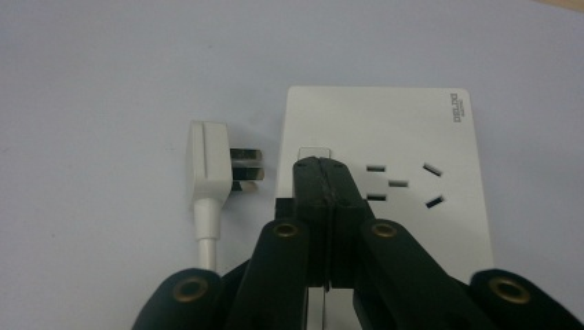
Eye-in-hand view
Answer this for the image: the point at <384, 179> closer to the camera than the point at <429, 74>? Reply YES or NO.
YES
Give me the depth of the point at <503, 128>. Use cm.
15.2
Find the depth of the point at <544, 44>. Use cm.
16.6
camera to the point at <551, 186> distance pls
Use cm.
14.0
